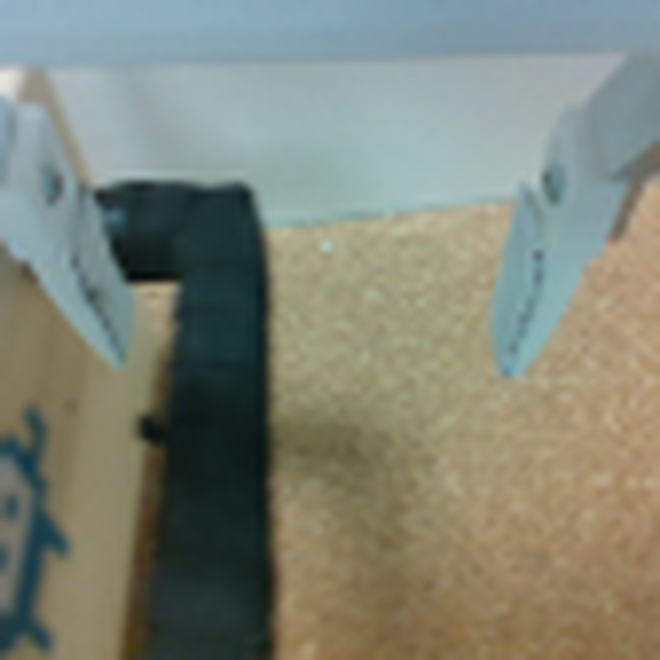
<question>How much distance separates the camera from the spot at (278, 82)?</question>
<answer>Seen from the camera, the spot at (278, 82) lies at a depth of 43.2 cm.</answer>
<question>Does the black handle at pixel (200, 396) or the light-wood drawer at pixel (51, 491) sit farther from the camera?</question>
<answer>Ranking the black handle at pixel (200, 396) and the light-wood drawer at pixel (51, 491) by depth, the farther comes out as the light-wood drawer.</answer>
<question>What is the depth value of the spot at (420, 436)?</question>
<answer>Looking through the camera, the spot at (420, 436) is about 38.4 cm away.</answer>
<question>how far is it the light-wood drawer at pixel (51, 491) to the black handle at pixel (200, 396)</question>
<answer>From the light-wood drawer at pixel (51, 491) to the black handle at pixel (200, 396) it is 9.2 cm.</answer>
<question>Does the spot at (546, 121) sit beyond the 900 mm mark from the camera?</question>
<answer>no</answer>
